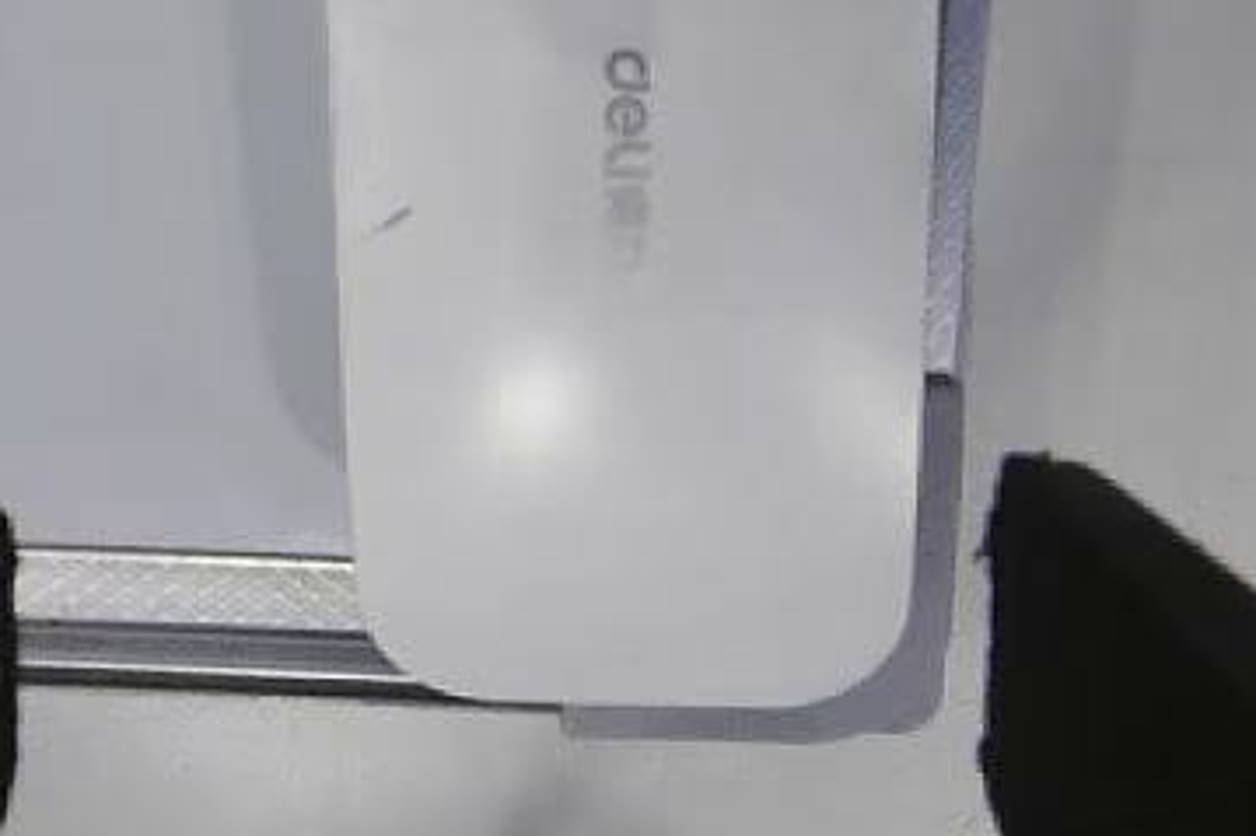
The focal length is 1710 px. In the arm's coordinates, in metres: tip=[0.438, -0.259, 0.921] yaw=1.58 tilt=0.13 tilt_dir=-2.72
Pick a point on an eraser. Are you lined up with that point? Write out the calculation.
Eraser: pixel (638, 64)
Where the gripper would land: (510, 269)
Error right in the picture: about 0.013 m
Error up in the picture: about 0.022 m
Picture right, in the arm's axes = (cos(yaw), sin(yaw)) = (cos(1.58), sin(1.58)) = (-0.009, 1.000)
Picture up, in the arm's axes = (-sin(yaw), cos(yaw)) = (-1.000, -0.009)
Move = error right * picture right + error up * picture up = 0.013 * (-0.009, 1.000) + 0.022 * (-1.000, -0.009) = (-0.022, 0.013) m
Target = tip + move = (0.438, -0.259) + (-0.022, 0.013) = (0.416, -0.246) m
Distance to move = sqrt((-0.022)^2 + 0.013^2) = 0.026 m
Lined up (within 0.02 m)? 0.026 >= 0.02, so no
